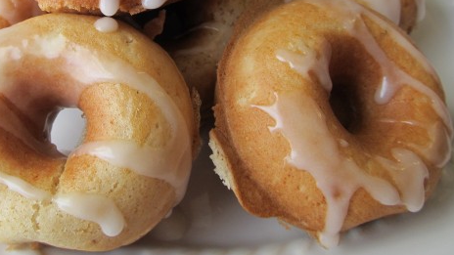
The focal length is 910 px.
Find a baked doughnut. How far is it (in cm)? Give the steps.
Position in the image: (326, 113)
Opposite edges: (248, 10), (402, 211)
Apparent span = sqrt((402 - 248)**2 + (211 - 10)**2) = 253 px
Real span ~ 7.2 cm
Distance from the camera = focal length * real span / apparent span = 910 * 7.2 / 253 = 25.9 cm
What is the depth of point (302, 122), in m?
0.25
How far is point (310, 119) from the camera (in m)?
0.25
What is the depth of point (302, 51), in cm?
25.9
